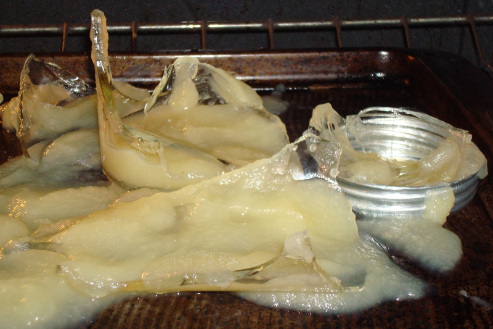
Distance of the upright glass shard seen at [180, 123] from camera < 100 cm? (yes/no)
yes
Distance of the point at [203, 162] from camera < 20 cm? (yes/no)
no
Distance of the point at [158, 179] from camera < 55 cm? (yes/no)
yes
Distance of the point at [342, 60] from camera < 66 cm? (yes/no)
yes
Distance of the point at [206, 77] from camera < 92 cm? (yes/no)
yes
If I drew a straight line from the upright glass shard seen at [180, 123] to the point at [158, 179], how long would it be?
Straight line: 1.8 in.
